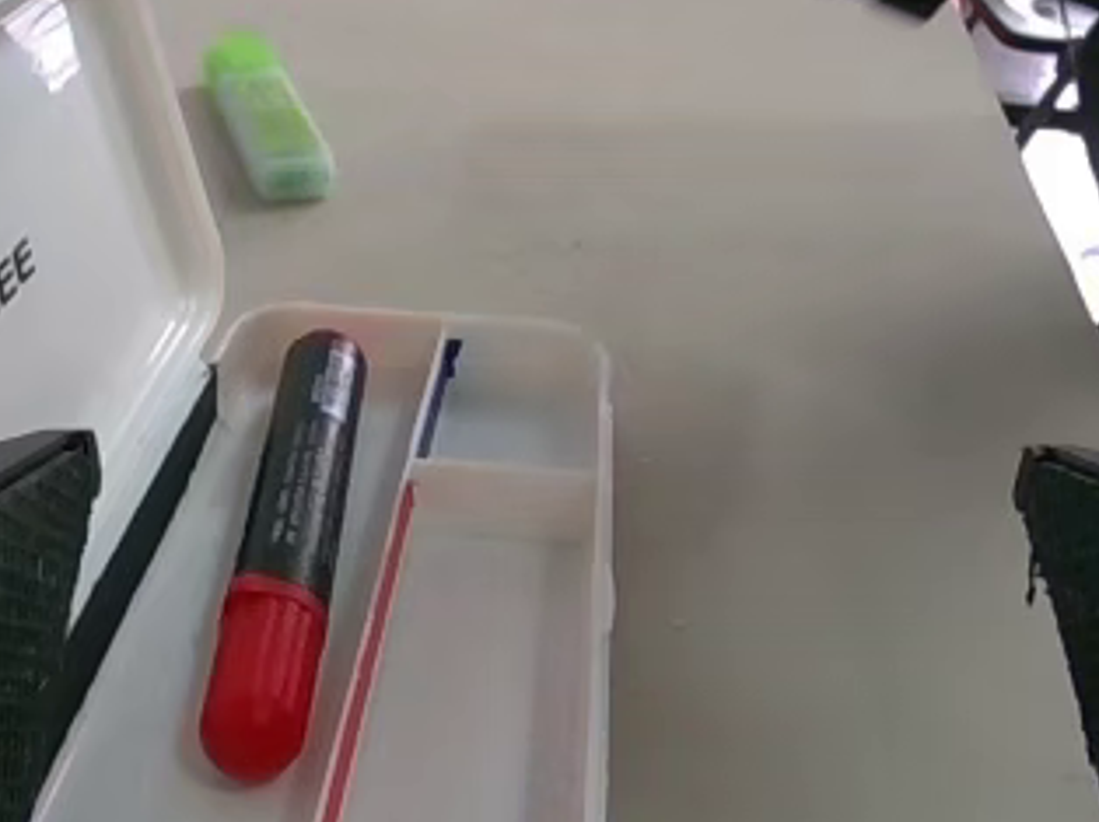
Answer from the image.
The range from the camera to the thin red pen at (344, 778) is 212 mm.
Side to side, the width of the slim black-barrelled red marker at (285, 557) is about 16 mm.
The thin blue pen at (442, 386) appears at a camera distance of 305 mm.
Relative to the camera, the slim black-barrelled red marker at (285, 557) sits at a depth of 240 mm.
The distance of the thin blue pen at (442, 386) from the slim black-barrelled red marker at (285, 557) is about 77 mm.
